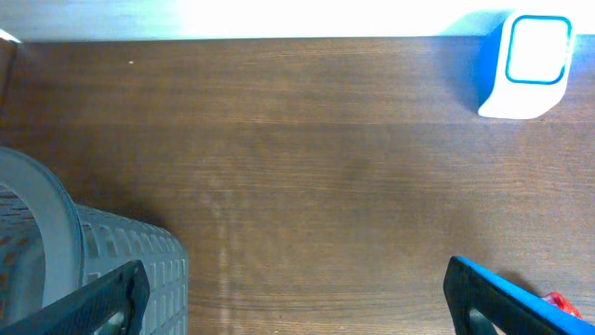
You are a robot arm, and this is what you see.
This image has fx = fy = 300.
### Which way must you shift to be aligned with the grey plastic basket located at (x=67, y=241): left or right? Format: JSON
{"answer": "left"}

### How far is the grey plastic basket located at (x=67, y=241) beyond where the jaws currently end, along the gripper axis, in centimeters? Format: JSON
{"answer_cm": 6.1}

